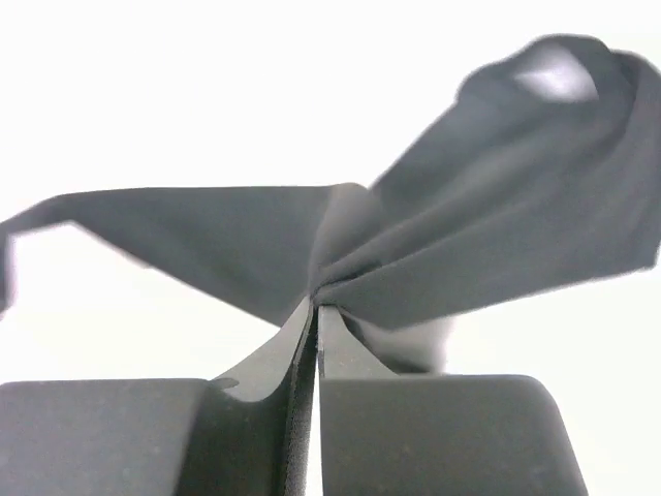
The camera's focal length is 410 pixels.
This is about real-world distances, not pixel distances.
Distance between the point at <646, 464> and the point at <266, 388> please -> Around 26.1 cm
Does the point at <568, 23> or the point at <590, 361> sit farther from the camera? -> The point at <568, 23>
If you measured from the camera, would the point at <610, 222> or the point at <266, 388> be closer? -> The point at <266, 388>
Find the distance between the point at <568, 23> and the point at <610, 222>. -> Around 15.9 cm
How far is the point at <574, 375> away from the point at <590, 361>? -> Around 1.3 cm
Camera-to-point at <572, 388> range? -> Around 25.4 cm
